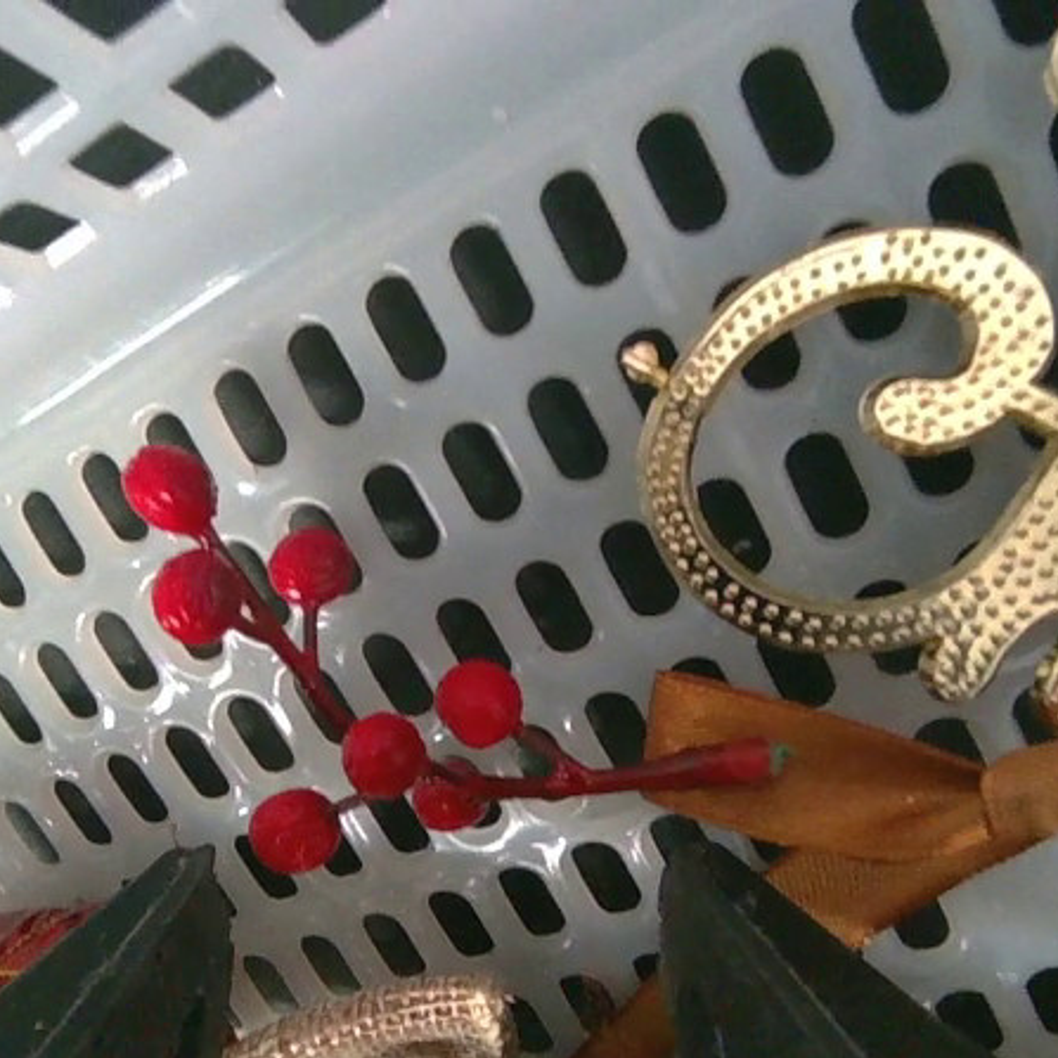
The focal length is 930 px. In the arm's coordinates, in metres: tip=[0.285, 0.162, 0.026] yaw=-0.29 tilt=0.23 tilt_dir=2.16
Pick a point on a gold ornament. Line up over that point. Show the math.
Gold ornament: at (952, 413)
Where the gripper would land: (464, 826)
Offset right in the picture ≈ 0.044 m
Offset up in the picture ≈ 0.050 m
Picture right, in the arm's axes = (cos(yaw), sin(yaw)) = (cos(-0.29), sin(-0.29)) = (0.958, -0.286)
Picture up, in the arm's axes = (-sin(yaw), cos(yaw)) = (0.286, 0.958)
Move = offset right · picture right + offset up · picture up = 0.044 · (0.958, -0.286) + 0.050 · (0.286, 0.958) = (0.056, 0.035) m
Goal = tip + move = (0.285, 0.162) + (0.056, 0.035) = (0.341, 0.197) m
Length of the move = √(0.056² + 0.035²) = 0.066 m
Already lined up (within 0.02 m)? 0.066 ≥ 0.02, so no
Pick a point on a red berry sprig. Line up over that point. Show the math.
Red berry sprig: at (344, 713)
Where the gripper would land: (464, 826)
Offset right in the picture ≈ -0.014 m
Offset up in the picture ≈ 0.012 m
Picture right, in the arm's axes = (cos(yaw), sin(yaw)) = (cos(-0.29), sin(-0.29)) = (0.958, -0.286)
Picture up, in the arm's axes = (-sin(yaw), cos(yaw)) = (0.286, 0.958)
Move = offset right · picture right + offset up · picture up = -0.014 · (0.958, -0.286) + 0.012 · (0.286, 0.958) = (-0.010, 0.015) m
Goal = tip + move = (0.285, 0.162) + (-0.010, 0.015) = (0.275, 0.177) m
Length of the move = √((-0.010)² + 0.015²) = 0.018 m
Already lined up (within 0.02 m)? 0.018 < 0.02, so yes
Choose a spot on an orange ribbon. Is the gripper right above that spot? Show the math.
Orange ribbon: at (876, 794)
Where the gripper would land: (464, 826)
Offset right in the picture ≈ 0.043 m
Offset up in the picture ≈ 0.010 m
Picture right, in the arm's axes = (cos(yaw), sin(yaw)) = (cos(-0.29), sin(-0.29)) = (0.958, -0.286)
Picture up, in the arm's axes = (-sin(yaw), cos(yaw)) = (0.286, 0.958)
Move = offset right · picture right + offset up · picture up = 0.043 · (0.958, -0.286) + 0.010 · (0.286, 0.958) = (0.044, -0.003) m
Goal = tip + move = (0.285, 0.162) + (0.044, -0.003) = (0.329, 0.159) m
Length of the move = √(0.044² + (-0.003)²) = 0.044 m
Lined up (within 0.02 m)? 0.044 ≥ 0.02, so no
